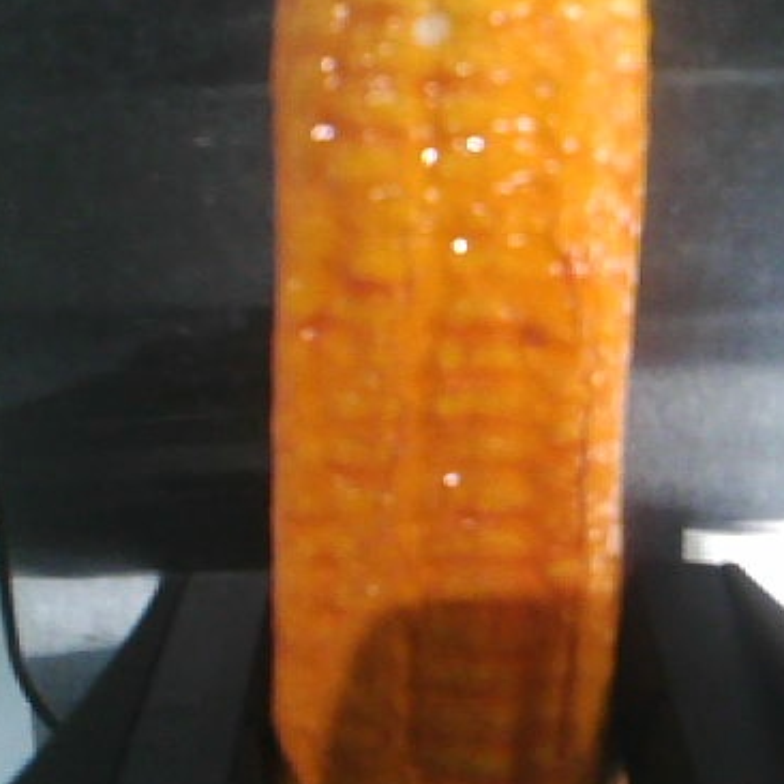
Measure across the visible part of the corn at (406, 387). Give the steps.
Actual size ≈ 3.4 cm
Edge pixels: (275, 387), (624, 387)
Size in the image = 624 - 275 = 349 px
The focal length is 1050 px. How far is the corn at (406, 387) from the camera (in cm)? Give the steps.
Depth = focal length · actual size / size in the image = 1050 · 3.4 / 349 = 10.2 cm
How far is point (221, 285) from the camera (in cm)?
13.5
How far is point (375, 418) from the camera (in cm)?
9.8
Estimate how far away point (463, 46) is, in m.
0.093
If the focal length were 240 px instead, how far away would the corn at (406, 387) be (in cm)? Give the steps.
Depth = focal length · actual size / size in the image = 240 · 3.4 / 349 = 2.3 cm
